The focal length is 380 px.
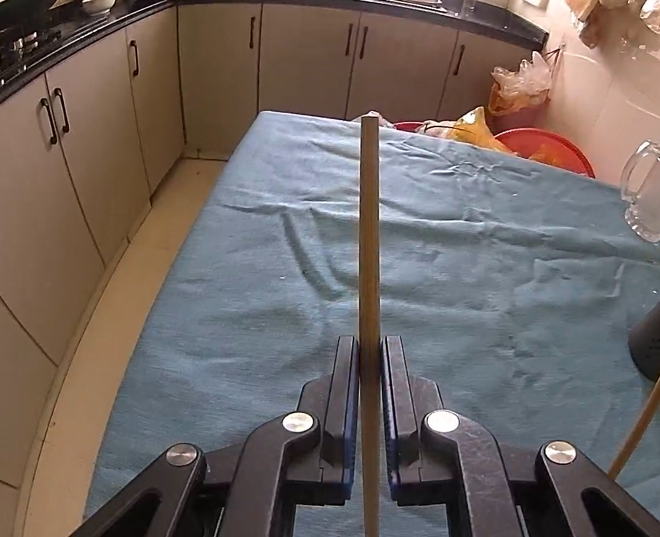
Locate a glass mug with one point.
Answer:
(657, 193)

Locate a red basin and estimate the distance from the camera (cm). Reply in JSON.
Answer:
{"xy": [546, 147], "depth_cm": 86.2}

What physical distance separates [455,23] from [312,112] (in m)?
0.676

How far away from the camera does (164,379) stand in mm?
249

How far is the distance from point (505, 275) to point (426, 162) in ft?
0.670

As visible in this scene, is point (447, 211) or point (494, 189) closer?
point (447, 211)

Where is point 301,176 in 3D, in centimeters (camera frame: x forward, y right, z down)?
(43.0, -3.4, -10.6)

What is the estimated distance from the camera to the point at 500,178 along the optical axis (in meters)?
0.482

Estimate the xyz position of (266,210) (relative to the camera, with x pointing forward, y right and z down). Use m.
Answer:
(0.380, -0.065, -0.058)

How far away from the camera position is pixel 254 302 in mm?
306

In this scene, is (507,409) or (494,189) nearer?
(507,409)

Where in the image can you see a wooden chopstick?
(369, 246)

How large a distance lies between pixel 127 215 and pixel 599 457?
1.438m

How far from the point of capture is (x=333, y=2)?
1114mm

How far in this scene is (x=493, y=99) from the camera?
113.0 cm

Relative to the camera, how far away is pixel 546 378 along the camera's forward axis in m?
0.278

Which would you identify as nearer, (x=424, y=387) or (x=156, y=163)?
(x=424, y=387)

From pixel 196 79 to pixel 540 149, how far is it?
132.8 cm

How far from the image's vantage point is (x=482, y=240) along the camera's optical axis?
0.389 metres

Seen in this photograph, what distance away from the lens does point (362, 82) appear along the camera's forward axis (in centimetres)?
133.8
